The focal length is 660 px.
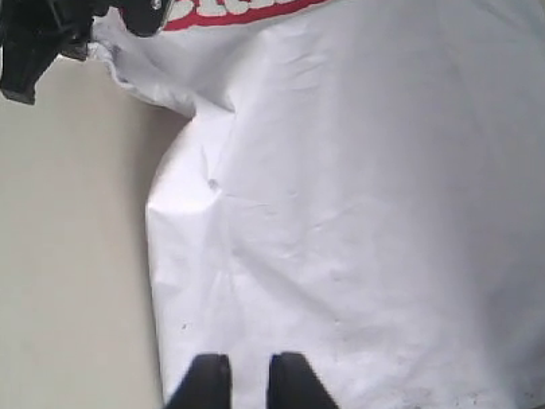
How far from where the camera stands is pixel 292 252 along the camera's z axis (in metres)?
0.465

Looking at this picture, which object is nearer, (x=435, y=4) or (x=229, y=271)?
(x=229, y=271)

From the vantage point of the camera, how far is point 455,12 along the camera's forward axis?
0.579 metres

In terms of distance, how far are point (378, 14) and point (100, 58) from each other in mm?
235

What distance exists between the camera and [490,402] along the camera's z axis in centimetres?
43.4

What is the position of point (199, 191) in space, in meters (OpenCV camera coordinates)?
(-0.053, -0.009, 0.476)

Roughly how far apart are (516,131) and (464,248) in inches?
4.49

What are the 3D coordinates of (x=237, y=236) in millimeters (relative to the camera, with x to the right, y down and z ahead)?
(-25, 22, 465)

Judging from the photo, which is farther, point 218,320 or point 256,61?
point 256,61

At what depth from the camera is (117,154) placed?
48.9 cm

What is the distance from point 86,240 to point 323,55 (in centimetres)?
24.2

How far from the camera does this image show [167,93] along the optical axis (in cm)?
50.7

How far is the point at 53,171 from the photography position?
0.478m

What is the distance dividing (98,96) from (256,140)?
0.127m

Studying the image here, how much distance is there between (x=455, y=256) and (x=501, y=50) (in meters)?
0.196

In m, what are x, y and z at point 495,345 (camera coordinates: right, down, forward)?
(0.149, 0.094, 0.451)

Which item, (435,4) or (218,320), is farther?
(435,4)

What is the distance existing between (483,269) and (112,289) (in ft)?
0.849

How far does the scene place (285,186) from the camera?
488 mm

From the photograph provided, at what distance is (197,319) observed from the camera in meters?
0.436

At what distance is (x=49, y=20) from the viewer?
38.7 cm
